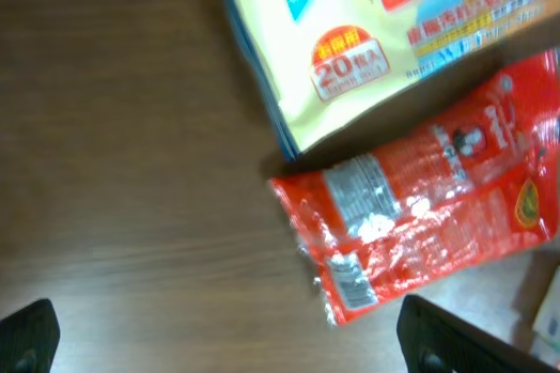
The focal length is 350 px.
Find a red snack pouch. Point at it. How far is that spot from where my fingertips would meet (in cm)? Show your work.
Where the fingertips would meet: at (227, 315), depth ≈ 9.5 cm
Red snack pouch: at (439, 203), depth ≈ 19.9 cm
Forward = object depth − fingertip depth = 19.9 − 9.5 = 10.4 cm
Right of the fingertips ≈ 12.1 cm
Down from the fingertips ≈ -2.8 cm
Distance = √(forward² + right² + down²) = √(10.4² + 12.1² + (-2.8)²) = 16.2 cm
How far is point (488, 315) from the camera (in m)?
0.254
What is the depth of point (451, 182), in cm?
19.5
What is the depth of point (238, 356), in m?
0.270
